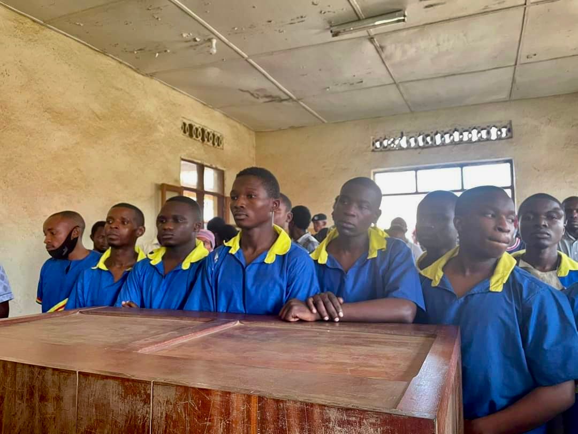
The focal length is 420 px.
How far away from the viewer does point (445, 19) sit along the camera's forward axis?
12.0ft

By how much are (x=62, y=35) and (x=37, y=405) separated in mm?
4068

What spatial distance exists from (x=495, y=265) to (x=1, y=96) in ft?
12.1

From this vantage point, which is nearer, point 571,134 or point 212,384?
point 212,384

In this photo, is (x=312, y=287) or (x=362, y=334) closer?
(x=362, y=334)

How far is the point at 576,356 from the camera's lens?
3.64ft

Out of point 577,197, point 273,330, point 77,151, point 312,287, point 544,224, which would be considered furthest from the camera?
point 77,151

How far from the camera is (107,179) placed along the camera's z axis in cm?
423

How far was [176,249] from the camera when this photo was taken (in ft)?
7.00

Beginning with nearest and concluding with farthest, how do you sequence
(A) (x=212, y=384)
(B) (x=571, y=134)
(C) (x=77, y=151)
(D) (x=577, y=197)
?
(A) (x=212, y=384) → (D) (x=577, y=197) → (C) (x=77, y=151) → (B) (x=571, y=134)

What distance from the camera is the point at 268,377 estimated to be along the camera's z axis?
65 cm

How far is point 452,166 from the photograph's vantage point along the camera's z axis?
240 inches

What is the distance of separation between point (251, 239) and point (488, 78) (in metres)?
4.37

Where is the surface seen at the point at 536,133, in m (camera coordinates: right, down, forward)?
(3.30, -1.11, 5.59)

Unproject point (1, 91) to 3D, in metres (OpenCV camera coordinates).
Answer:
(-2.26, -0.98, 3.30)

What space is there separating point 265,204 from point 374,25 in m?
2.61

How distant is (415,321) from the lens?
146 cm

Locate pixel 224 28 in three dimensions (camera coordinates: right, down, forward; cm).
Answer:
(-58, -170, 379)

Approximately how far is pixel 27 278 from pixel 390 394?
12.4 ft

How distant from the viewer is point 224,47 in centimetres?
416

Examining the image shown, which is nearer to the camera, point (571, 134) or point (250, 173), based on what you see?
point (250, 173)

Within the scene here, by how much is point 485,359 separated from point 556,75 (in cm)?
496

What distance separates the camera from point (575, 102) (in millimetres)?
5445
